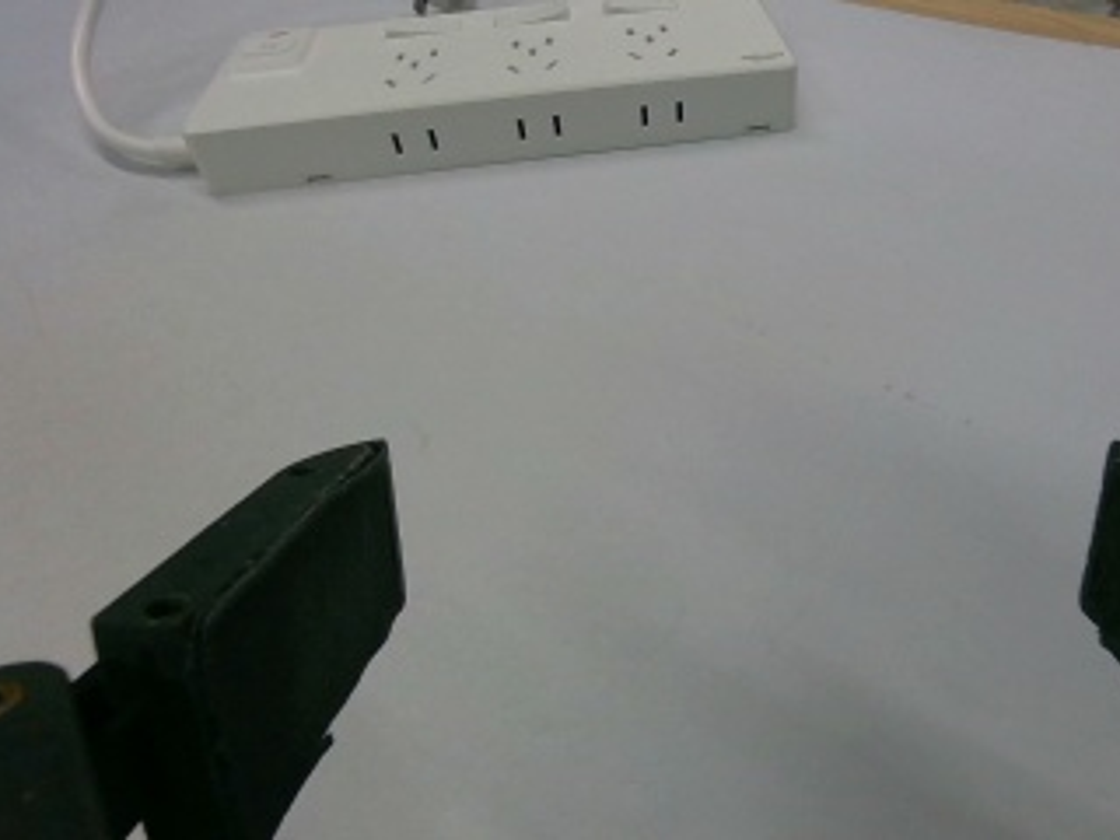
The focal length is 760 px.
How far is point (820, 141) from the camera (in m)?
0.27
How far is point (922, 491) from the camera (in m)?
0.17
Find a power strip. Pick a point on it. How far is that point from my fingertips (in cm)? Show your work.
Where the fingertips would meet: pixel (730, 463), depth ≈ 11.2 cm
Power strip: pixel (495, 92), depth ≈ 26.0 cm
Forward = object depth − fingertip depth = 26.0 − 11.2 = 14.8 cm
Right of the fingertips ≈ -6.9 cm
Down from the fingertips ≈ -11.9 cm
Straight-line distance = √(forward² + right² + down²) = √(14.8² + (-6.9)² + (-11.9)²) = 20.2 cm
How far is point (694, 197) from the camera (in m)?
0.25
